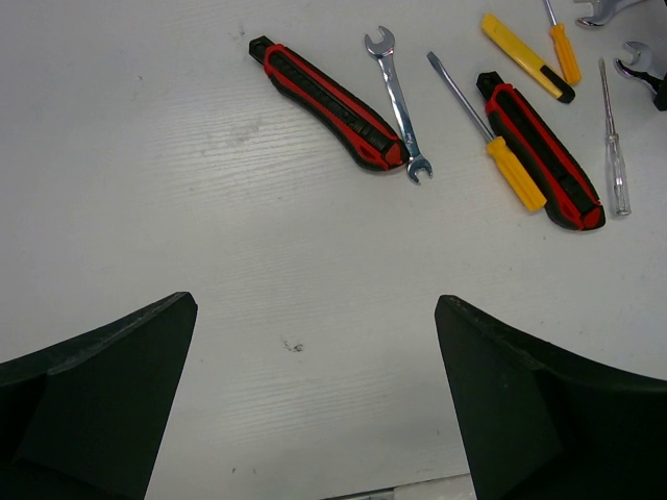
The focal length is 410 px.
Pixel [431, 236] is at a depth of 35 cm.
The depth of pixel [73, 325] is 35 cm.
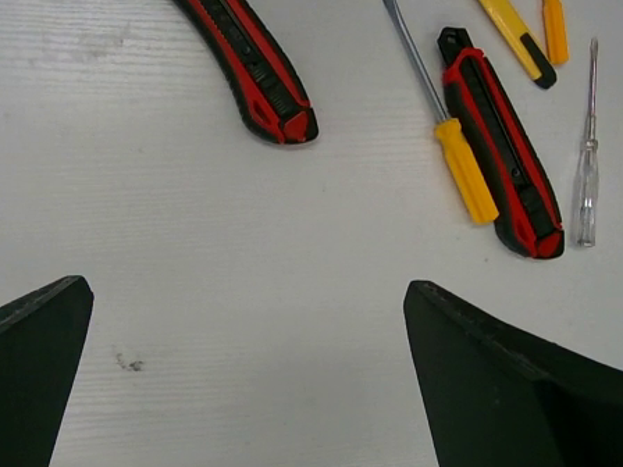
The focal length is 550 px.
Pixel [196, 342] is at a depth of 33 cm.
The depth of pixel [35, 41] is 29 cm.
